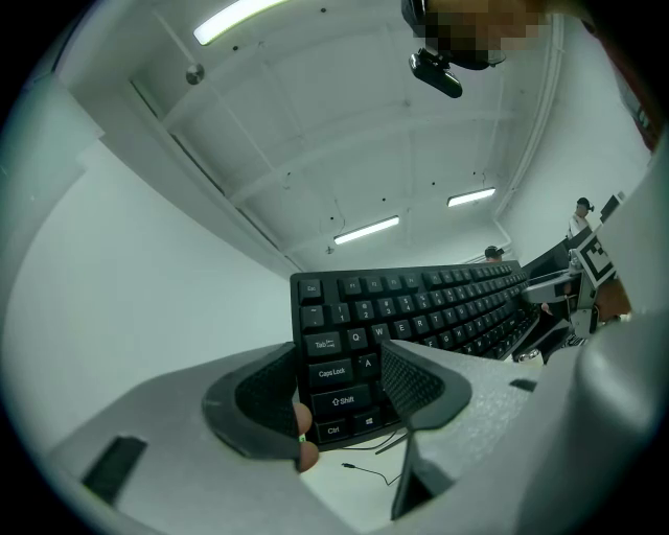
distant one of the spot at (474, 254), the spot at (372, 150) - The spot at (474, 254)
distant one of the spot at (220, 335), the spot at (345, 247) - The spot at (345, 247)
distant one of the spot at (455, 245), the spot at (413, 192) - The spot at (455, 245)
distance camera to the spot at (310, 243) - 3.34 m
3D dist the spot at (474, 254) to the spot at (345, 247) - 3.24 m
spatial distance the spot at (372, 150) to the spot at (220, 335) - 3.09 m
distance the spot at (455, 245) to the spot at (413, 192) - 1.80 m
